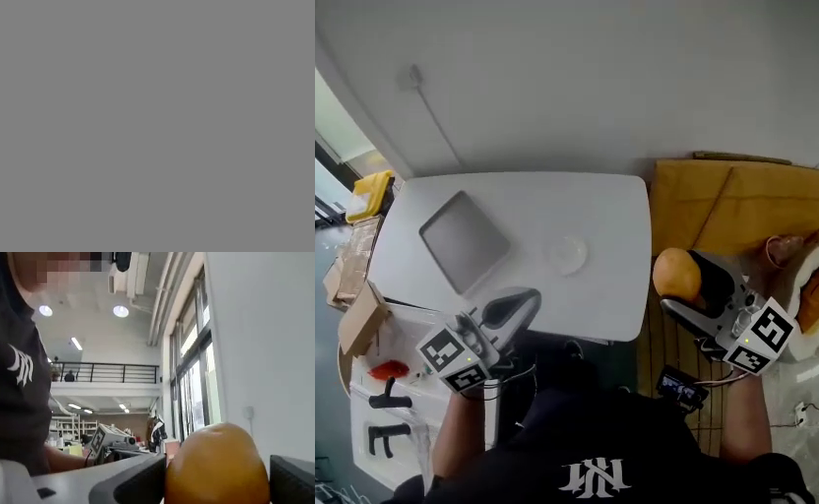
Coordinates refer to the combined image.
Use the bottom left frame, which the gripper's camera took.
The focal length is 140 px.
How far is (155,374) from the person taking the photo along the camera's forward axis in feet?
18.952

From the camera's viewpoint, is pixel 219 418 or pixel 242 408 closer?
pixel 242 408

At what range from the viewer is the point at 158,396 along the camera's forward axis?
18.319 ft

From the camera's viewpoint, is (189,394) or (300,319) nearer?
(300,319)

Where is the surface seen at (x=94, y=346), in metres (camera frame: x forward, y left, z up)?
(5.762, 2.482, 1.195)

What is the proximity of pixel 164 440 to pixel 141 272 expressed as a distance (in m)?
4.519

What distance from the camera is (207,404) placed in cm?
209.4

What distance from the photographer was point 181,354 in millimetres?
4003

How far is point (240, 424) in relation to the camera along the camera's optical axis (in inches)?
36.36

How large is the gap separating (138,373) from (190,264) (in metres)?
4.057

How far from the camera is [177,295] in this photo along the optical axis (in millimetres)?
3536

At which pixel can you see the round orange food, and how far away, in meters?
[216, 489], 0.068 meters

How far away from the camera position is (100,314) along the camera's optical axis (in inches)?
236.94

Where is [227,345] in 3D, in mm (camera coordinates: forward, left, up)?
(1169, -613, 310)

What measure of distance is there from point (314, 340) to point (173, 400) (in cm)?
419.0

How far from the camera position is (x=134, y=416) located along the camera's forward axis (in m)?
7.293

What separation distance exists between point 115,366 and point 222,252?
504.4 centimetres

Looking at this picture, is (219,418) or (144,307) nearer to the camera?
(219,418)
